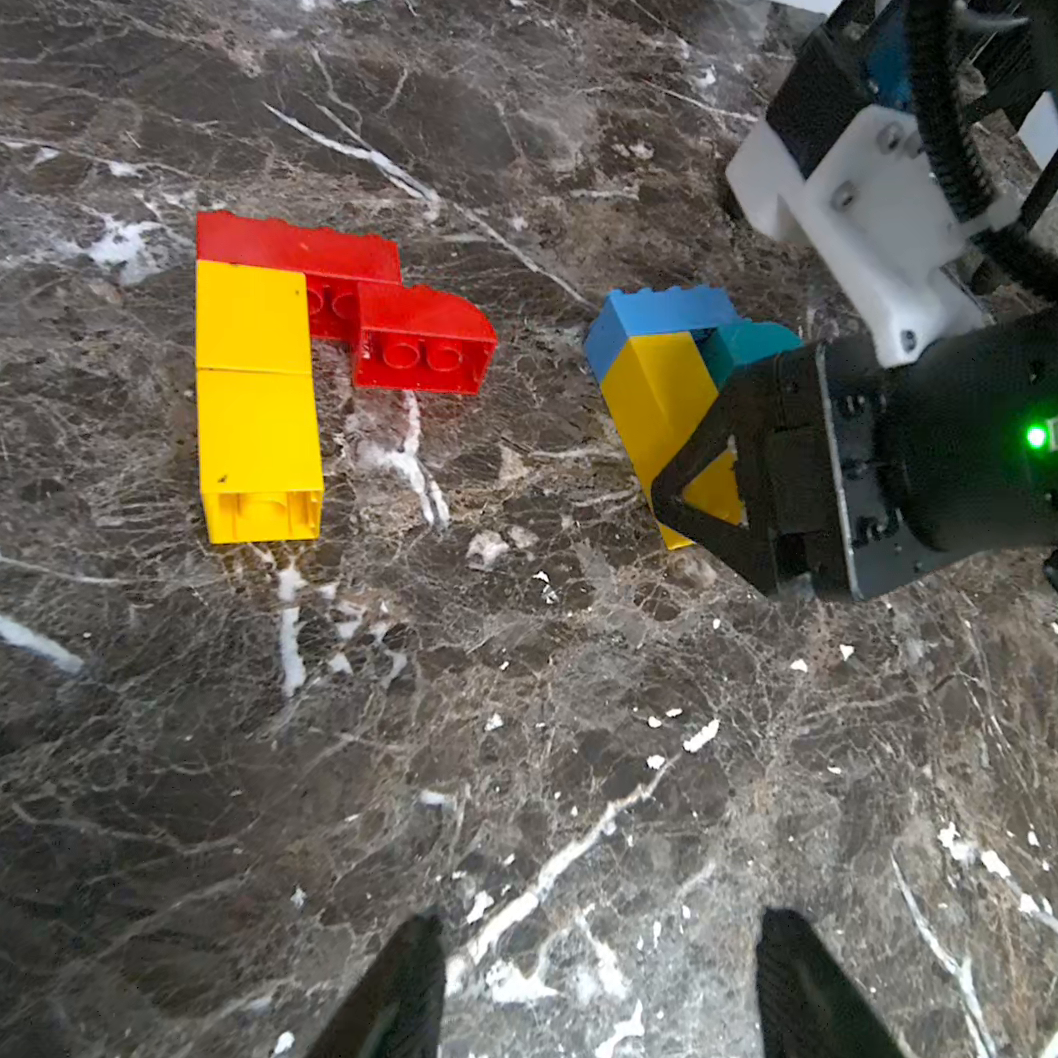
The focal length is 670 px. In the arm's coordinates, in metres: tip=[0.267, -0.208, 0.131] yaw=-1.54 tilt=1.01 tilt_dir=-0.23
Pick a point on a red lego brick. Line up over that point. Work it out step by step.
Red lego brick: at (424, 345)
Where the gripper would land: (431, 941)
Offset right in the picture ≈ -0.028 m
Offset up in the picture ≈ 0.178 m
Picture right, in the arm's axes = (cos(yaw), sin(yaw)) = (cos(-1.54), sin(-1.54)) = (0.031, -1.000)
Picture up, in the arm's axes = (-sin(yaw), cos(yaw)) = (1.000, 0.031)
Move = offset right × picture right + offset up × picture up = -0.028 × (0.031, -1.000) + 0.178 × (1.000, 0.031) = (0.177, 0.034) m
Target = tip + move = (0.267, -0.208) + (0.177, 0.034) = (0.444, -0.174) m
Distance to move = √(0.177² + 0.034²) = 0.180 m
Lined up already (within 0.02 m)? 0.180 ≥ 0.02, so no
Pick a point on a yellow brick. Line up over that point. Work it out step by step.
Yellow brick: at (251, 304)
Where the gripper would land: (431, 941)
Offset right in the picture ≈ -0.082 m
Offset up in the picture ≈ 0.165 m
Picture right, in the arm's axes = (cos(yaw), sin(yaw)) = (cos(-1.54), sin(-1.54)) = (0.031, -1.000)
Picture up, in the arm's axes = (-sin(yaw), cos(yaw)) = (1.000, 0.031)
Move = offset right × picture right + offset up × picture up = -0.082 × (0.031, -1.000) + 0.165 × (1.000, 0.031) = (0.162, 0.087) m
Target = tip + move = (0.267, -0.208) + (0.162, 0.087) = (0.429, -0.121) m
Distance to move = √(0.162² + 0.087²) = 0.184 m
Lined up already (within 0.02 m)? 0.184 ≥ 0.02, so no
